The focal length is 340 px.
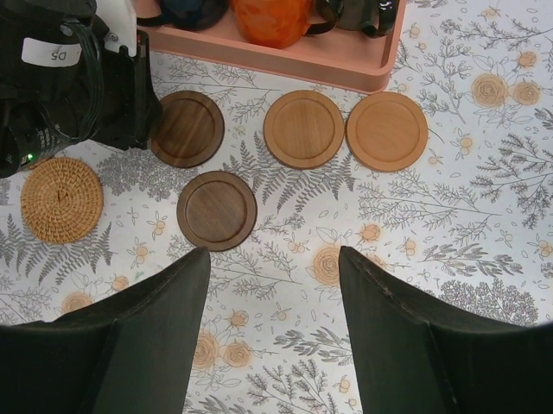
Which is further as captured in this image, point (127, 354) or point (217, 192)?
point (217, 192)

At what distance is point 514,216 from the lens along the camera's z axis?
366 millimetres

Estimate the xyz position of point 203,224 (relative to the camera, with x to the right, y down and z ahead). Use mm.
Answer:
(-81, 15, 376)

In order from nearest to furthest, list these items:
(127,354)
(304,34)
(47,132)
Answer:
(127,354) → (47,132) → (304,34)

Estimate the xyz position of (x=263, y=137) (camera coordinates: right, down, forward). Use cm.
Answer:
(-1.6, -8.3, 38.6)

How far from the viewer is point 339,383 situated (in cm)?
36.3

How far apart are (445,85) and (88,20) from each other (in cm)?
35.7

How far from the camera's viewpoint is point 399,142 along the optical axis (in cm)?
37.2

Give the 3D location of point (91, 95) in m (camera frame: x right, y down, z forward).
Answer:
(-0.127, -0.079, 0.231)

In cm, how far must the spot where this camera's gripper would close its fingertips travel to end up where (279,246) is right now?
22.8

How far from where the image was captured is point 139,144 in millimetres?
301

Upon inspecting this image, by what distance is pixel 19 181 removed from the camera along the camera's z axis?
0.396m

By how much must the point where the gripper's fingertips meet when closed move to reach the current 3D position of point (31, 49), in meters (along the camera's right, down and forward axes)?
(-0.118, -0.098, 0.014)

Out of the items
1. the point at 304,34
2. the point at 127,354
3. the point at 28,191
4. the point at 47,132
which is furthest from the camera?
the point at 28,191

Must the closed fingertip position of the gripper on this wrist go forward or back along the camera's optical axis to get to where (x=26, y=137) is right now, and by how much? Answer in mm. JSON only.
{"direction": "forward", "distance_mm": 45}

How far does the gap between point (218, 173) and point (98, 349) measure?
0.329 m

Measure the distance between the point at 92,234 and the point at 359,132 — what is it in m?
0.323

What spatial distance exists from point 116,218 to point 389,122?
0.327m

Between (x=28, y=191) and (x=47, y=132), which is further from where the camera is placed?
(x=28, y=191)

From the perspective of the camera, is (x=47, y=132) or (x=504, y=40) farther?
(x=504, y=40)

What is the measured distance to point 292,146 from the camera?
0.378m

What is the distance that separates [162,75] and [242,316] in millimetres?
294

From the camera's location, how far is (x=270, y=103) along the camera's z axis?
38.9 centimetres

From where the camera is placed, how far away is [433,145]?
1.233ft

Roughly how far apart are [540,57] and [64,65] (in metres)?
0.465

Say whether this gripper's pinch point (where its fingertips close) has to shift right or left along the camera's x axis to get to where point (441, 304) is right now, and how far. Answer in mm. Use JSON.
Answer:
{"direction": "right", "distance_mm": 43}

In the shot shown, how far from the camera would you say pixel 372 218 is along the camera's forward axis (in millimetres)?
373
